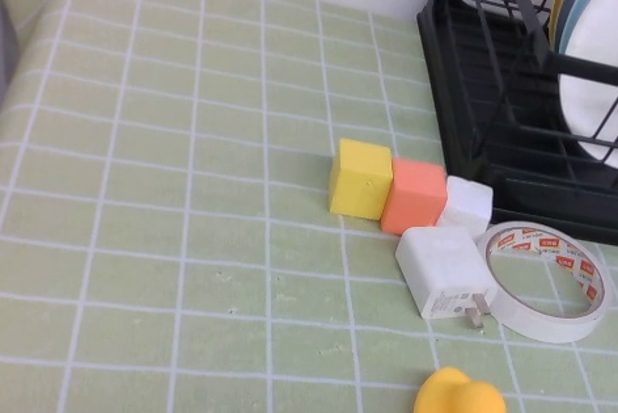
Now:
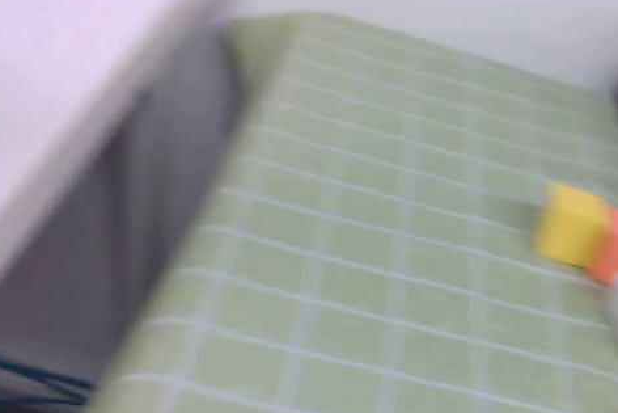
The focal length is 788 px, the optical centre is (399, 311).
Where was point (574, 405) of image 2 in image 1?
[363, 371]
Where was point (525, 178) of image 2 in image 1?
[318, 128]
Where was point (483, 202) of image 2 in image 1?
[273, 161]
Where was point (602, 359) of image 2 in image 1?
[393, 317]
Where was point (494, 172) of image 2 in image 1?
[284, 124]
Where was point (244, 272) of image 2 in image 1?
[9, 282]
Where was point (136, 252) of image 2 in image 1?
out of view
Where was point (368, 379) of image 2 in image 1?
[151, 381]
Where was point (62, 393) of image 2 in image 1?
out of view
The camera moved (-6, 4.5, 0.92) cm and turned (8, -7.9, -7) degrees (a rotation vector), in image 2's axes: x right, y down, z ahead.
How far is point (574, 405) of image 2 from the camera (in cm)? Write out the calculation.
In image 1: (363, 371)
Lens distortion: small
Corrected for the turn = (363, 371) rotated by (-8, 7.9, 7) degrees = (458, 486)
Parallax in x = 458 - 574 = -116 px
Pixels from centre = 458 - 399 = 59 px
Depth = (focal length · move right - pixels from centre · move ahead) / parallax = (788 · (-6) - 59 · 0.92) / (-116) = (-4728 - 54.28) / (-116) = -4782.28 / (-116) = 41.2 cm
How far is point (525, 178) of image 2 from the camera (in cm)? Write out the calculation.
In image 1: (318, 128)
Lens distortion: small
Corrected for the turn = (318, 128) rotated by (-8, 7.9, 7) degrees = (443, 240)
Parallax in x = 443 - 525 = -82 px
Pixels from centre = 443 - 399 = 44 px
Depth = (focal length · move right - pixels from centre · move ahead) / parallax = (788 · (-6) - 44 · 0.92) / (-82) = (-4728 - 40.48) / (-82) = -4768.48 / (-82) = 58.2 cm
